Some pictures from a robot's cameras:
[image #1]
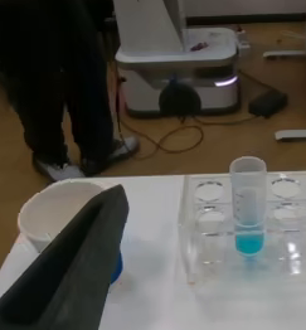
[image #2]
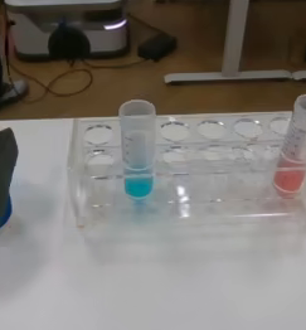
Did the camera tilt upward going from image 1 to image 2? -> no
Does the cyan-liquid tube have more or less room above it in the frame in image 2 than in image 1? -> less
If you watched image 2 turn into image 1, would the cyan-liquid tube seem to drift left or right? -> right
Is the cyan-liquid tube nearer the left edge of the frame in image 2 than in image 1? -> yes
